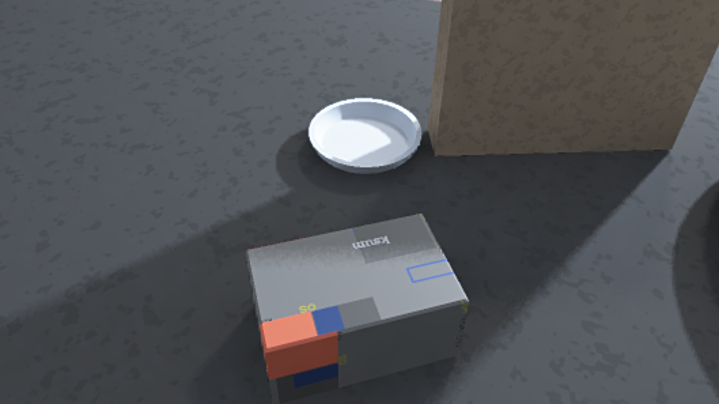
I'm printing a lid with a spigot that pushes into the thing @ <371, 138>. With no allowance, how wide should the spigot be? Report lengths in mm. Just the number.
47
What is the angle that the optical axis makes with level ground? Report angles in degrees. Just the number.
44
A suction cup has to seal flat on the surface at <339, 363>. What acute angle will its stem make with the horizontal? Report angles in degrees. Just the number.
0
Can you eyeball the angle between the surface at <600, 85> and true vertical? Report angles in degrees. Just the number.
0
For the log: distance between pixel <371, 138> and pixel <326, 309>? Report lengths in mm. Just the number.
120
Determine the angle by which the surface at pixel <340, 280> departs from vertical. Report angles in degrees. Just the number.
90
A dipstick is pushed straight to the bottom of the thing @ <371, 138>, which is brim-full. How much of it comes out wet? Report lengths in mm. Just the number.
7
